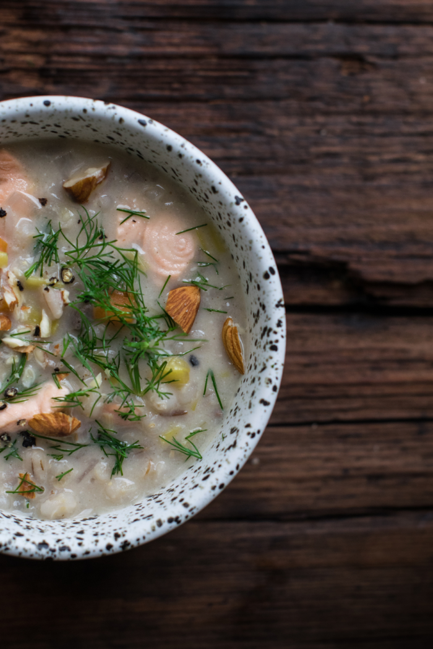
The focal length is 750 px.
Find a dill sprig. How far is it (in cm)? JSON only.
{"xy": [60, 444], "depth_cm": 25.8}
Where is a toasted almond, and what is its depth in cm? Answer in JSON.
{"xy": [233, 345], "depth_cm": 26.4}
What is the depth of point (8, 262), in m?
0.26
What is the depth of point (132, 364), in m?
0.26
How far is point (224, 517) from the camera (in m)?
0.33
